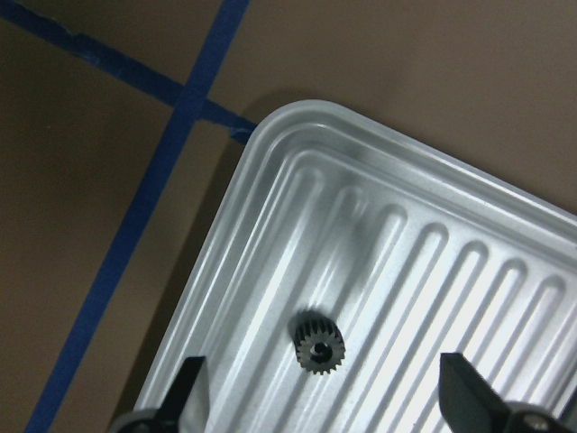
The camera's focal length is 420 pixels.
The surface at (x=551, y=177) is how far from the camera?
18.4 cm.
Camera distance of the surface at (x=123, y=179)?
17.9 cm.
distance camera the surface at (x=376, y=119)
17.8 cm.
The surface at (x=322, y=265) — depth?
18.6 cm.
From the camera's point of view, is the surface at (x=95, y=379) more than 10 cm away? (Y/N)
Y.
